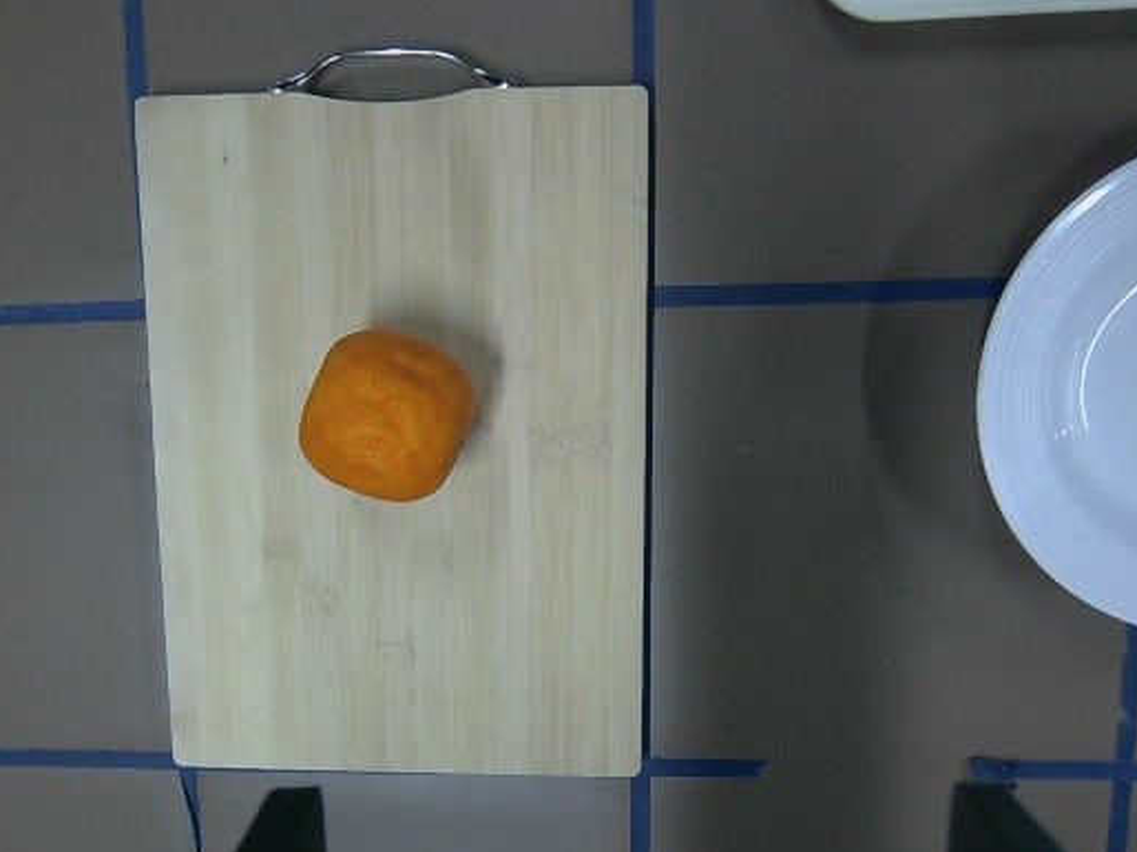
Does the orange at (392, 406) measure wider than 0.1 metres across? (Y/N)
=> N.
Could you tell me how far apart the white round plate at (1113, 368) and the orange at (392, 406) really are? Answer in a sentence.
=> I get 0.337 metres.
